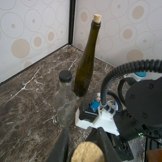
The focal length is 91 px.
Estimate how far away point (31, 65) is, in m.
0.580
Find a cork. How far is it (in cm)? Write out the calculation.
Pixel: (87, 152)
Opposite edges: (73, 151), (102, 151)
Size in pixels = 102 − 73 = 29 px
Real size ≈ 2.0 cm
Depth = focal length × real size ÷ size in pixels = 91 × 2.0 ÷ 29 = 6.3 cm
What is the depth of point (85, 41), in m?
0.780
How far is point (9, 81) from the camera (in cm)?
47.5
